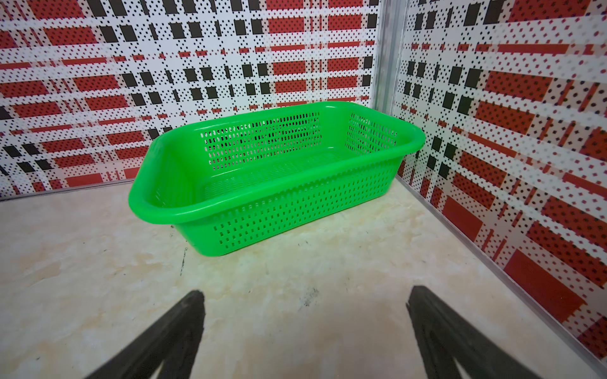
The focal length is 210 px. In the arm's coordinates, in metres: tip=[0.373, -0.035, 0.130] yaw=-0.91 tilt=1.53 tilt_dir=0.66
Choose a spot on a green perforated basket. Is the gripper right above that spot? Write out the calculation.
Green perforated basket: pixel (262, 203)
Going straight down, the gripper lands: below the picture
Error right in the picture ~ -0.051 m
Error up in the picture ~ 0.141 m
Picture right, in the arm's axes = (cos(yaw), sin(yaw)) = (cos(-0.91), sin(-0.91)) = (0.614, -0.790)
Picture up, in the arm's axes = (-sin(yaw), cos(yaw)) = (0.790, 0.614)
Move = error right * picture right + error up * picture up = -0.051 * (0.614, -0.790) + 0.141 * (0.790, 0.614) = (0.080, 0.127) m
New position = tip + move = (0.373, -0.035) + (0.080, 0.127) = (0.453, 0.092) m
Length of the move = sqrt(0.080**2 + 0.127**2) = 0.150 m
Lined up (within 0.02 m)? 0.150 >= 0.02, so no
